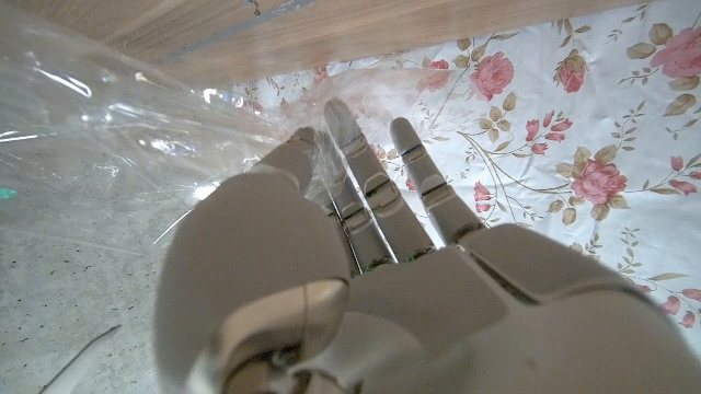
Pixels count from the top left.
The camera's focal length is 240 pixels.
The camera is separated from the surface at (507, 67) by 38.6 cm.
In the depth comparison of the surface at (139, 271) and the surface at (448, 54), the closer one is the surface at (448, 54).
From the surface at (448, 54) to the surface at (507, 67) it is 9.5 cm.
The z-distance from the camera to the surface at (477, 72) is 41.0 cm.
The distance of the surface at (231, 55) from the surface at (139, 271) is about 68.9 cm.
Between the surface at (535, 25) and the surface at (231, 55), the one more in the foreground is the surface at (535, 25).
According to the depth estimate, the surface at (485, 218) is 47.0 cm from the camera.
